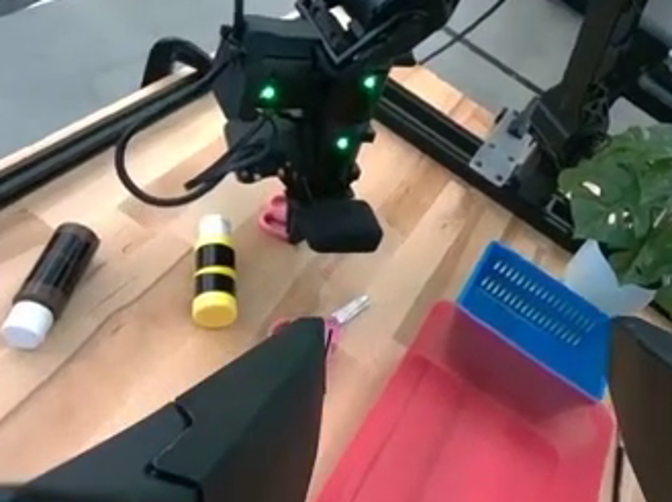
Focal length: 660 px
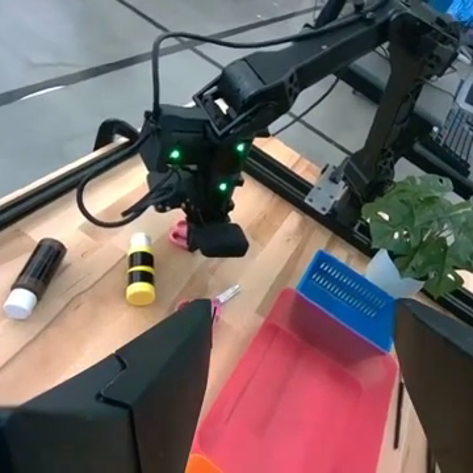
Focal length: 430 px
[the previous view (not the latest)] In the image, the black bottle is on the left.
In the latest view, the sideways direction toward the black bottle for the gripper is left.
